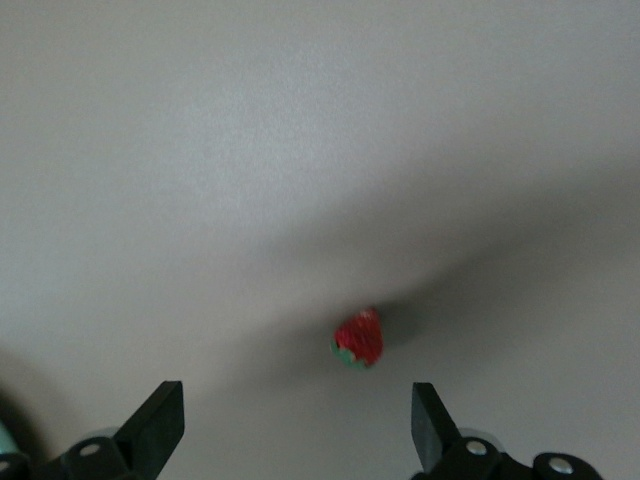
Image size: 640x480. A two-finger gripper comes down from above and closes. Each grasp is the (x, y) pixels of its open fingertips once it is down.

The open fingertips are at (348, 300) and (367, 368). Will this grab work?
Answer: Yes

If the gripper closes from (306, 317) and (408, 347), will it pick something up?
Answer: Yes

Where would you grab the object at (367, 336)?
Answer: [[343, 286], [366, 382]]

